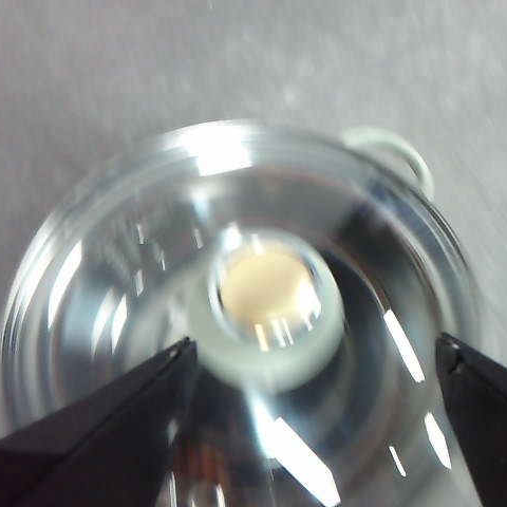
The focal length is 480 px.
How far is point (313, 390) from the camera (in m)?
0.349
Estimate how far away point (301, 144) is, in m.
0.294
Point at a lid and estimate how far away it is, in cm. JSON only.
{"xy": [271, 245], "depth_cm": 20.6}
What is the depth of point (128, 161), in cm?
27.4
